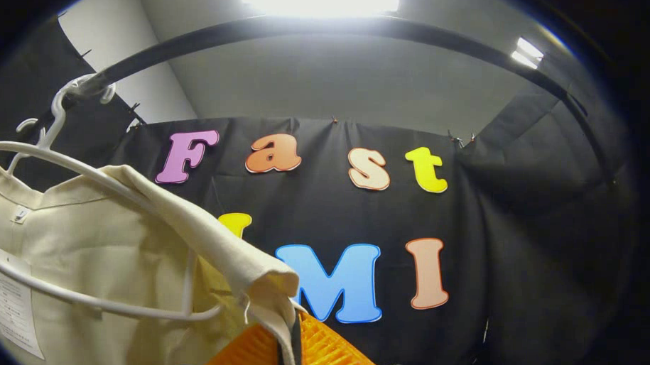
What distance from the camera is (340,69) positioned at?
71.40 inches

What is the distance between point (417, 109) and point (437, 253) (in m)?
1.906

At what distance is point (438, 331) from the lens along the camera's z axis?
0.552m

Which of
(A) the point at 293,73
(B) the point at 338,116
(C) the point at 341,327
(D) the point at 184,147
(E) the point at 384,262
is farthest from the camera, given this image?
(B) the point at 338,116

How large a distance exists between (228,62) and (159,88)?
702 mm

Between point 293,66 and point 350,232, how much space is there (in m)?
1.755

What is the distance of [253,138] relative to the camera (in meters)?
0.980

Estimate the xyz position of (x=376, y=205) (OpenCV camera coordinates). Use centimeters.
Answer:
(19.1, 9.3, 82.5)

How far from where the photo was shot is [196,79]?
1798 millimetres

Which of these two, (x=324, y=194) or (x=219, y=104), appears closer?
(x=324, y=194)

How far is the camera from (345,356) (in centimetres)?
7.4

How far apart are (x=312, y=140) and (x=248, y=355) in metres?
0.979

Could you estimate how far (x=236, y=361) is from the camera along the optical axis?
2.46 inches

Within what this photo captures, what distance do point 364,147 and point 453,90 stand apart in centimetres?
163.6

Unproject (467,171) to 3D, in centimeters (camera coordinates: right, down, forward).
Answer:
(69.2, -8.6, 95.2)

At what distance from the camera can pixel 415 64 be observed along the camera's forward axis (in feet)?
5.437

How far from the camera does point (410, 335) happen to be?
1.774 ft

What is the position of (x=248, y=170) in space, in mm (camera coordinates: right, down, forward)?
(-304, -62, 874)

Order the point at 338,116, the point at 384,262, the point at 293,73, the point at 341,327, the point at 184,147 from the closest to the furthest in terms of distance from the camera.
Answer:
1. the point at 341,327
2. the point at 384,262
3. the point at 184,147
4. the point at 293,73
5. the point at 338,116

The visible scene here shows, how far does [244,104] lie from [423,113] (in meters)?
1.865

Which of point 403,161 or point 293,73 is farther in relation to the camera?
point 293,73

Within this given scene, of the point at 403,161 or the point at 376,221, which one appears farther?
the point at 403,161

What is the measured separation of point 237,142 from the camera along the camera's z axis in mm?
957
